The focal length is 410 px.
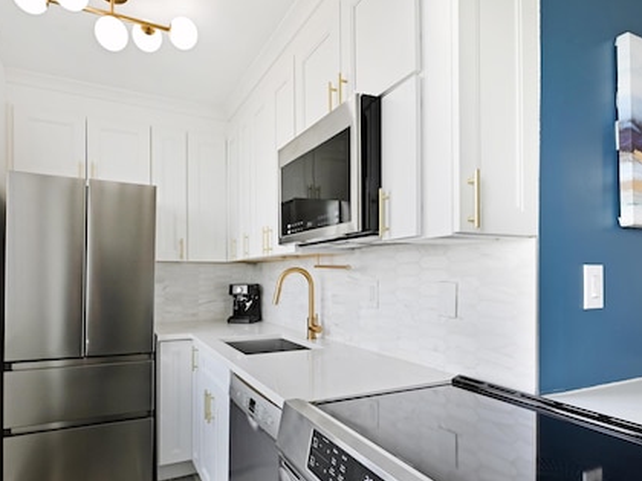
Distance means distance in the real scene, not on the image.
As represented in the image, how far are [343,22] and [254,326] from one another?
1917 millimetres

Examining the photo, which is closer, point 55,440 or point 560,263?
point 560,263

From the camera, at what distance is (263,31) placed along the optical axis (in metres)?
2.16

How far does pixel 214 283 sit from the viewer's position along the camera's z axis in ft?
10.5

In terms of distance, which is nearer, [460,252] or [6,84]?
[460,252]

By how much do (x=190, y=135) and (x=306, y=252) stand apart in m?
1.43

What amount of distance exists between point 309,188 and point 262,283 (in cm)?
164

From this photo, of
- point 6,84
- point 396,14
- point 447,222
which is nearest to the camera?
point 447,222

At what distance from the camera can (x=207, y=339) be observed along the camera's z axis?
215 cm

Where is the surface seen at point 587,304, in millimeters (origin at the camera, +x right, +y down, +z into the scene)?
(791, 200, 1300)

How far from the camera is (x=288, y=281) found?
2705mm

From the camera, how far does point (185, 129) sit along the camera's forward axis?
295 centimetres

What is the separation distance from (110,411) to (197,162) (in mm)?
1766

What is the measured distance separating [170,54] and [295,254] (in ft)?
4.35

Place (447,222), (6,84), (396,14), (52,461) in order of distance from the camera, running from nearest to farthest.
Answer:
(447,222) → (396,14) → (52,461) → (6,84)

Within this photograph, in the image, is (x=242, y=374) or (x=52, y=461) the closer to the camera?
(x=242, y=374)

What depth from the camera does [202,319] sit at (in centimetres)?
307

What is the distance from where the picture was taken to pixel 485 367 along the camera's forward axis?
4.40 ft

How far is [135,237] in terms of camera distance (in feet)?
7.24

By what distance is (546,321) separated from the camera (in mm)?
1226

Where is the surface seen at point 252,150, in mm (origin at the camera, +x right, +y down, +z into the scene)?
(-435, -549, 2564)

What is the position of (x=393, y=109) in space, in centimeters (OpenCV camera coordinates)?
(22, -41, 136)

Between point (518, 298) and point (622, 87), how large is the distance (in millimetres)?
748
